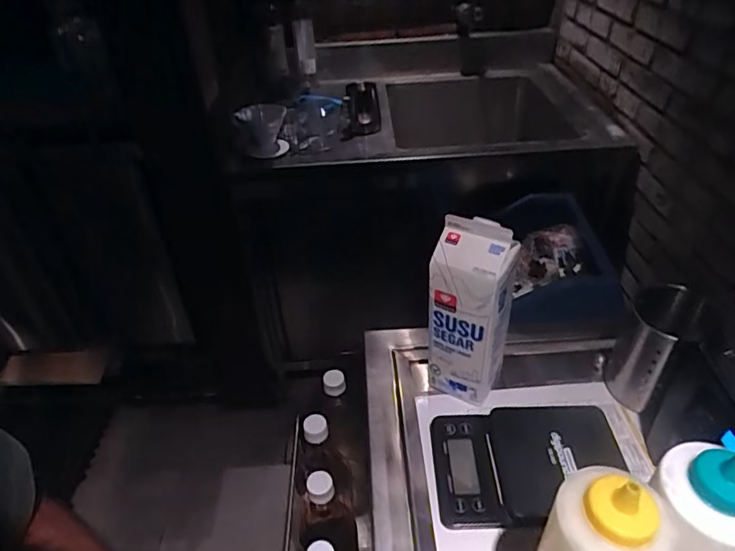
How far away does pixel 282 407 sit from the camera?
182.9 centimetres

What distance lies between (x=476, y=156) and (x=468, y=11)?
0.694 m

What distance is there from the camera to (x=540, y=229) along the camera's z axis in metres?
1.202

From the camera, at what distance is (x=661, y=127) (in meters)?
1.175

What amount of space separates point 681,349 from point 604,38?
122.2cm

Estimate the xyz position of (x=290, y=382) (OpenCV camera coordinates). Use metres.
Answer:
(-0.263, 0.366, 1.778)

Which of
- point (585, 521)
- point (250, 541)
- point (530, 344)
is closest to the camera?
point (585, 521)

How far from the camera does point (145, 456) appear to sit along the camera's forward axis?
1.585 metres

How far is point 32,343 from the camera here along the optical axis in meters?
1.869

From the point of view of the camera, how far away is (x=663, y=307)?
0.592 m

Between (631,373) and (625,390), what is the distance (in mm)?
25

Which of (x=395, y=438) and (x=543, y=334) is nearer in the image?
(x=395, y=438)

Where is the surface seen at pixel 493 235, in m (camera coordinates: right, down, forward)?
(0.127, -0.040, 0.523)

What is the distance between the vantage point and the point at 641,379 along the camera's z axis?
59.2 cm

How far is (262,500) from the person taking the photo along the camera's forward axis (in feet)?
4.824

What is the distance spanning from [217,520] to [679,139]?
4.902ft

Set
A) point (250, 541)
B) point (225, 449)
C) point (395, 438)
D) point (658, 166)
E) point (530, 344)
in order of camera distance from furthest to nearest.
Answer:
point (225, 449)
point (250, 541)
point (658, 166)
point (530, 344)
point (395, 438)

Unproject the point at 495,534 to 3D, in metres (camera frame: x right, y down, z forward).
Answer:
(0.125, 0.253, 0.507)

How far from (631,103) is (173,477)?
1628 millimetres

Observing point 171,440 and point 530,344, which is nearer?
point 530,344

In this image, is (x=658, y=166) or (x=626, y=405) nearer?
(x=626, y=405)

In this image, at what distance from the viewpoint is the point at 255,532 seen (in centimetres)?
139.9

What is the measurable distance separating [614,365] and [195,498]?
4.195 feet
